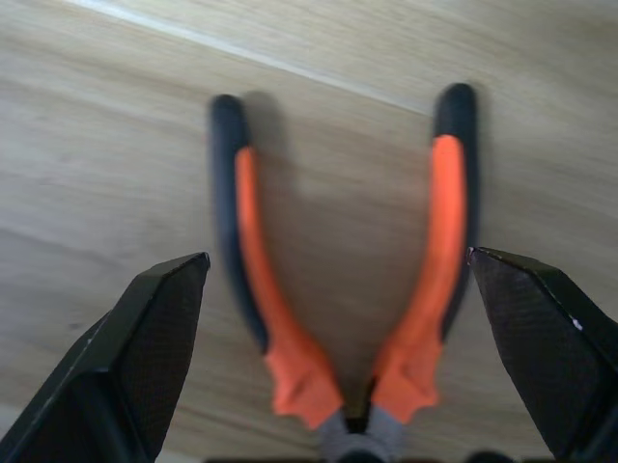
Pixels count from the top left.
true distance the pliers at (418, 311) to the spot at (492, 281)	3.4 cm
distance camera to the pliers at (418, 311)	12.1 cm
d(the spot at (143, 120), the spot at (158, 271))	7.3 cm
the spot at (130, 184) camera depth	13.0 cm
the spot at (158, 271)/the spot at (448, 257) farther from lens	The spot at (448, 257)
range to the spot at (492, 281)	9.1 cm
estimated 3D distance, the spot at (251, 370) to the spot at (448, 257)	7.8 cm
